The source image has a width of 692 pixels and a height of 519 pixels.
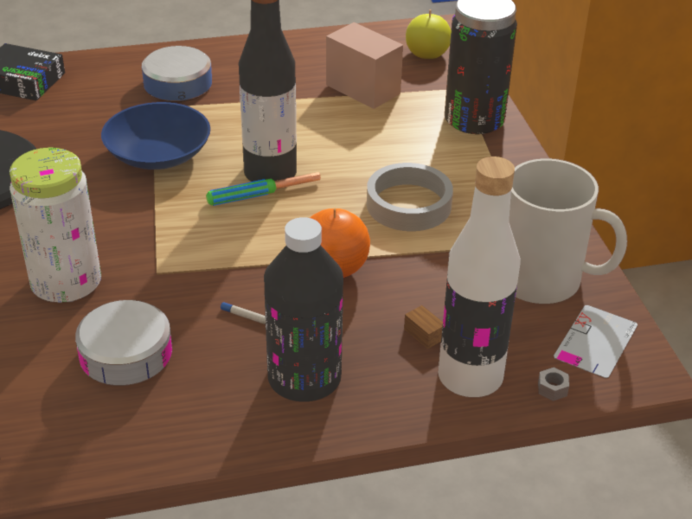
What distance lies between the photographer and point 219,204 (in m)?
1.241

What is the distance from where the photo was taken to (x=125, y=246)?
1.191 metres

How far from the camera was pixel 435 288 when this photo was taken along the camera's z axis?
114.7 cm

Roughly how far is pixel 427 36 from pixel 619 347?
548 millimetres

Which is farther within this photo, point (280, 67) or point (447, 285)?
point (280, 67)

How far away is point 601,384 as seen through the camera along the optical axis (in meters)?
1.048

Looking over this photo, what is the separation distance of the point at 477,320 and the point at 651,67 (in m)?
1.347

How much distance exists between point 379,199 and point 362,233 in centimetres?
10.3

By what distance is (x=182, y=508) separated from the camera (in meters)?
1.985

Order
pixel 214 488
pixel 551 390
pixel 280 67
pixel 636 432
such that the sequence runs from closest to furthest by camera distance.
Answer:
pixel 214 488 < pixel 551 390 < pixel 280 67 < pixel 636 432

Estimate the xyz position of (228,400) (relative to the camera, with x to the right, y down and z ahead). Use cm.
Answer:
(-10.5, 12.6, 102.4)

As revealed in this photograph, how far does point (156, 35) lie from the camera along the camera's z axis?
10.725 feet

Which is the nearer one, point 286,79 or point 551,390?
point 551,390

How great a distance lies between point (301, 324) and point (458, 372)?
154 millimetres

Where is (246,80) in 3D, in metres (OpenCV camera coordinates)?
(-0.103, -0.186, 1.195)

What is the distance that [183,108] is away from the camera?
1339 mm

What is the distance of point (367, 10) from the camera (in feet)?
11.177
